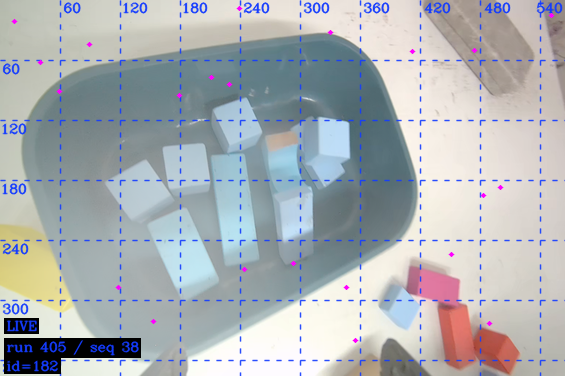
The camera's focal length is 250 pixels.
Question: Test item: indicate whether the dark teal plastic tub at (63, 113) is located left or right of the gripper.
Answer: left

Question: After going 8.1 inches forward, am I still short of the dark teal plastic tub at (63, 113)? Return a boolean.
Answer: false

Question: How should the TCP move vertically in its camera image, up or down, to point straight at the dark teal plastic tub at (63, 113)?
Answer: up

